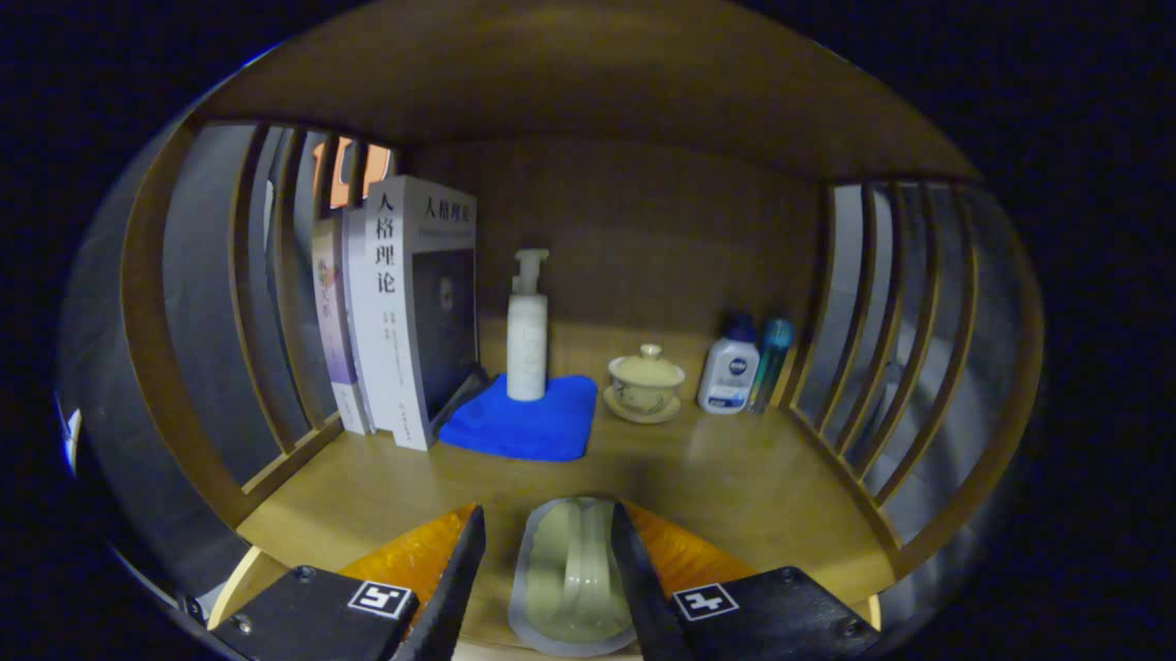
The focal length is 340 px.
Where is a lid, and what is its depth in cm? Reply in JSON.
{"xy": [642, 369], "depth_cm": 34.3}
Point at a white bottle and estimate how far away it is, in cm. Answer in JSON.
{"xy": [735, 358], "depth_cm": 35.0}
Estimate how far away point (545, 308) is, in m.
0.36
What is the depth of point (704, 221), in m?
0.32
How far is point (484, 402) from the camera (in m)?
0.34
